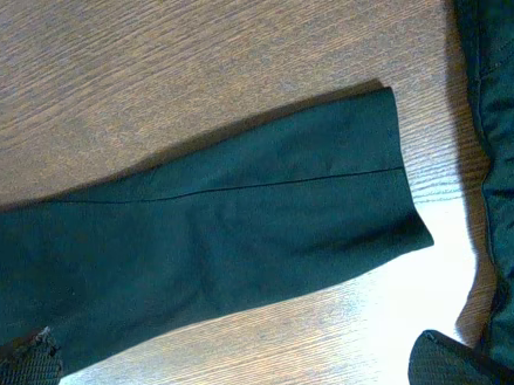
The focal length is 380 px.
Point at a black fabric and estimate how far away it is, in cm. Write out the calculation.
Location: (182, 245)
Edge pixels: (108, 183), (152, 336)
Span in the image = √((152 - 108)² + (336 - 183)²) = 159 px
Actual span ≈ 13.5 cm
Distance from the camera = focal length · actual span / span in the image = 380 · 13.5 / 159 = 32.3 cm
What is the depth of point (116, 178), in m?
0.302
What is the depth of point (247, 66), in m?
0.271
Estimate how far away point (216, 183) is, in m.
0.292
